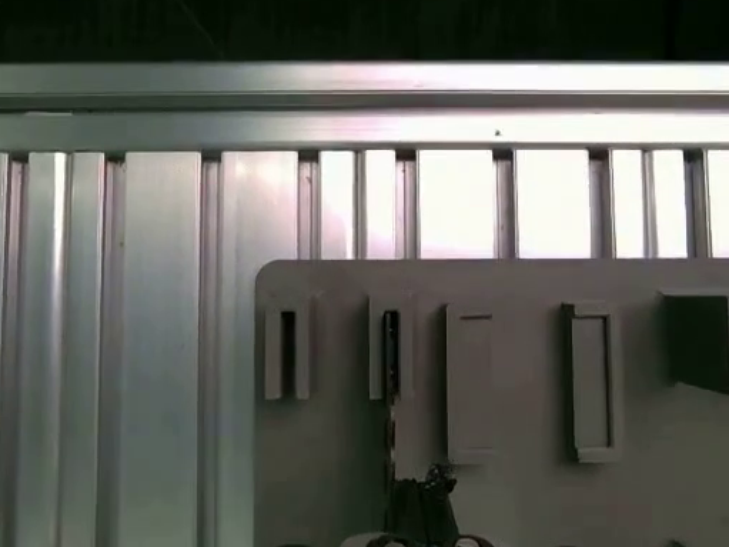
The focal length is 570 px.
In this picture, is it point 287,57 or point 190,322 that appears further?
point 287,57

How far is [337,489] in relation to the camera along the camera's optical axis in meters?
0.218

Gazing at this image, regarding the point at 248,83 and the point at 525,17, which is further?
the point at 525,17

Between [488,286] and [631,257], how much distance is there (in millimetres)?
58

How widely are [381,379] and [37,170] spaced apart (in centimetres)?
16.0

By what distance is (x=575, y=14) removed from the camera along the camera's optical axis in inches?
39.34

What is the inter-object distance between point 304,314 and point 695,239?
0.162m

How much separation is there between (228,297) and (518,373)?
117 mm

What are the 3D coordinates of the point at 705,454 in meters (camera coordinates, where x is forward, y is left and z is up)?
(0.216, -0.133, -0.071)

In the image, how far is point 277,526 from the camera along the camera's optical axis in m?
0.218

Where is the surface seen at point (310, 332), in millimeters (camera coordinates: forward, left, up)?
(207, 20, -21)

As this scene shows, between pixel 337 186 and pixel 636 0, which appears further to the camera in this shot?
pixel 636 0

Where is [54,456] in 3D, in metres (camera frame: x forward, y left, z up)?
(0.225, 0.122, -0.072)

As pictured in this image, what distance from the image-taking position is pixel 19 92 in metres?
0.226

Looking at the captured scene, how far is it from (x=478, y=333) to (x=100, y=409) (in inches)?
5.93

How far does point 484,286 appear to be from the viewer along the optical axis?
0.717ft

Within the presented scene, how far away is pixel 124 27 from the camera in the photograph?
3.304ft

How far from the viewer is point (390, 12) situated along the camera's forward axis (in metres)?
1.002

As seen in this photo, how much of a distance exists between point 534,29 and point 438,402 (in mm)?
963

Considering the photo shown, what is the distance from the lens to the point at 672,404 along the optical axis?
21.7cm

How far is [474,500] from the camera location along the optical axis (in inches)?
8.55
